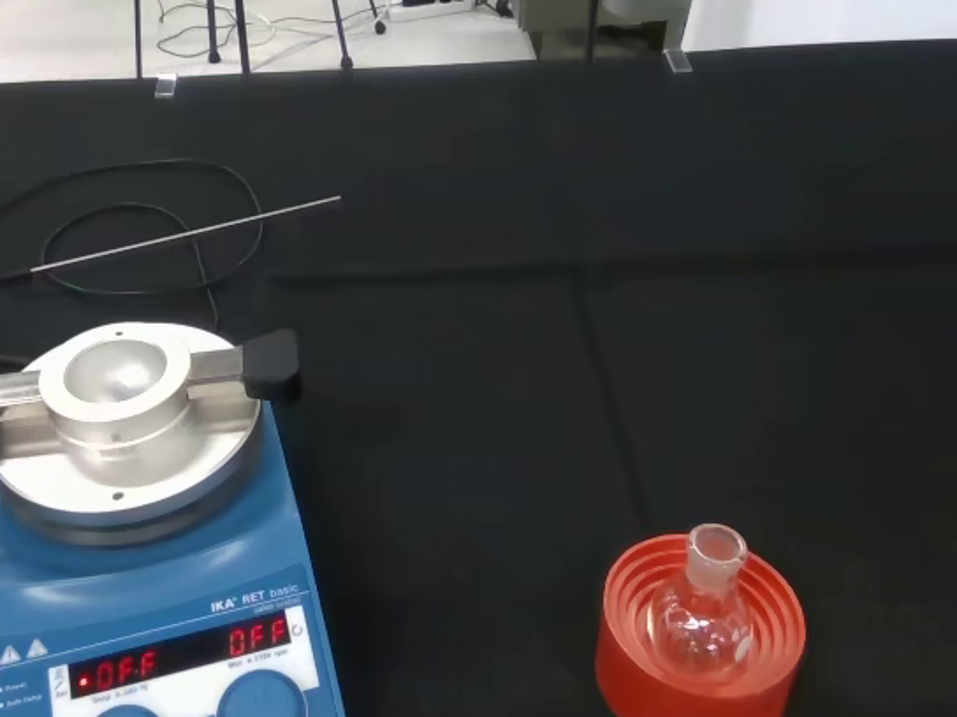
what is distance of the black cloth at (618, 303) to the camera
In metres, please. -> about 0.774 metres
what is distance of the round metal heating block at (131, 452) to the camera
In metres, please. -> about 0.536 metres
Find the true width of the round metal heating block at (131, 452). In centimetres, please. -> about 12.6 centimetres
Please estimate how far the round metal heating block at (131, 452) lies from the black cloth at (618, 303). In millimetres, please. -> about 384 millimetres
